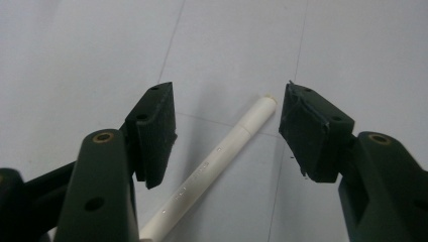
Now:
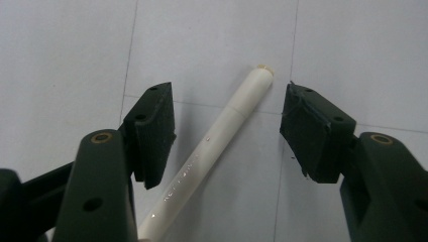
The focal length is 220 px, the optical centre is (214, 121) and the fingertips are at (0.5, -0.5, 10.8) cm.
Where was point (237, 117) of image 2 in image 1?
[245, 133]
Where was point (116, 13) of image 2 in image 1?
[154, 42]
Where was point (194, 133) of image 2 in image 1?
[206, 145]
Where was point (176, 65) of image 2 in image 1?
[197, 87]
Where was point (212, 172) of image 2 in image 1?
[218, 181]
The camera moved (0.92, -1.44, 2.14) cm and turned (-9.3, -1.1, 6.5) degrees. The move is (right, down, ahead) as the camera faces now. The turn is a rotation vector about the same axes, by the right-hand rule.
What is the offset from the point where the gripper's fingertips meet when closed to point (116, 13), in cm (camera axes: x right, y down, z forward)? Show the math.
Match in image 1: (154, 42)
Lens distortion: small
Corrected for the turn = (154, 42) rotated by (9.3, 1.1, -6.5) degrees = (143, 7)
Parallax in x = 143 − 116 = 27 px
Pixels from centre = 143 − 214 = -71 px
Depth = (focal length × move right − pixels from centre × move ahead) / parallax = (220 × 0.92 − (-71) × 2.14) / 27 = (202.4 − (-151.94)) / 27 = 354.34 / 27 = 13.1 cm
Right of the camera = (x − centre x) × depth / focal length = (116 − 214) × 13.1 / 220 = -5.8 cm
Down from the camera = (y − centre y) × depth / focal length = (13 − 121) × 13.1 / 220 = -6.4 cm
Offset = (right, down, depth) − fingertips = (-5.8, -6.4, 13.1) − (0.5, -0.5, 10.8) = (-6.3, -5.9, 2.3) cm
Between the fingers? no
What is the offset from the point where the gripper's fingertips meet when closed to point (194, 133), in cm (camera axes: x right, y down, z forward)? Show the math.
Match in image 1: (206, 145)
Lens distortion: small
Corrected for the turn = (206, 145) rotated by (9.3, 1.1, -6.5) degrees = (211, 110)
Parallax in y = 110 − 133 = -23 px
Pixels from centre = 110 − 121 = -11 px
Depth = (focal length × move down − pixels from centre × move ahead) / parallax = (220 × (-1.44) − (-11) × 2.14) / (-23) = (-316.8 − (-23.54)) / (-23) = -293.26 / (-23) = 12.8 cm
Right of the camera = (x − centre x) × depth / focal length = (194 − 214) × 12.8 / 220 = -1.2 cm
Down from the camera = (y − centre y) × depth / focal length = (133 − 121) × 12.8 / 220 = 0.7 cm
Offset = (right, down, depth) − fingertips = (-1.2, 0.7, 12.8) − (0.5, -0.5, 10.8) = (-1.7, 1.2, 2.0) cm
Between the fingers? no
